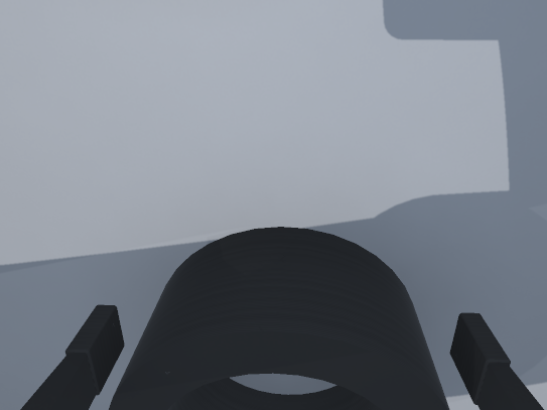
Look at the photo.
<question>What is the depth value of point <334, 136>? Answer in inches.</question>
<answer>4.8</answer>
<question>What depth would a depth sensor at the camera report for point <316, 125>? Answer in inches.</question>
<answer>4.7</answer>
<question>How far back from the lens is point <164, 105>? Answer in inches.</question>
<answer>4.7</answer>
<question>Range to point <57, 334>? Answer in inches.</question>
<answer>6.8</answer>
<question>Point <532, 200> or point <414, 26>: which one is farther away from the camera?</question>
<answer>point <532, 200></answer>
